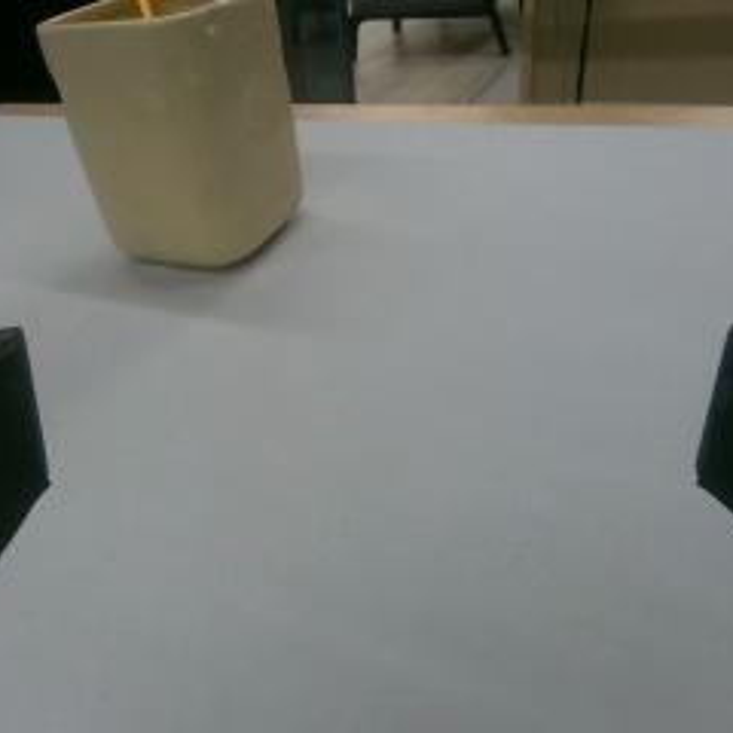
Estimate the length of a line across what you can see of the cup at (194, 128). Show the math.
Real span ≈ 9.8 cm
Opposite edges: (78, 148), (292, 112)
Apparent span = √((292 − 78)² + (148 − 112)²) = 217 px
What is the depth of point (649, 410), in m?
0.20
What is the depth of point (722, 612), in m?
0.15
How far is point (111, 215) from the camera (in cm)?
31.6
